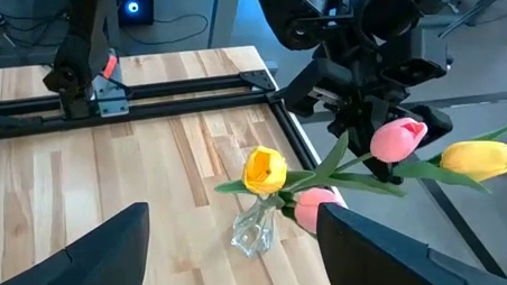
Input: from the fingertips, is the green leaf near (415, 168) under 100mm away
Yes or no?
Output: No
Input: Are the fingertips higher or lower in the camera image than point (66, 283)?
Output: Higher
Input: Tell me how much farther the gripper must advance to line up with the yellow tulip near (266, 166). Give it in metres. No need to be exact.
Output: 0.15m
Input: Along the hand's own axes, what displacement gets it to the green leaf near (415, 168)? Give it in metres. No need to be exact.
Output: 0.17m right; 0.06m down; 0.20m forward
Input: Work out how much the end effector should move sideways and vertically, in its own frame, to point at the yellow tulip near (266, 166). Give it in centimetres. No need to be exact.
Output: 3cm right; 4cm down
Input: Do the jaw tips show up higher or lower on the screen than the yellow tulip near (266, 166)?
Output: Lower
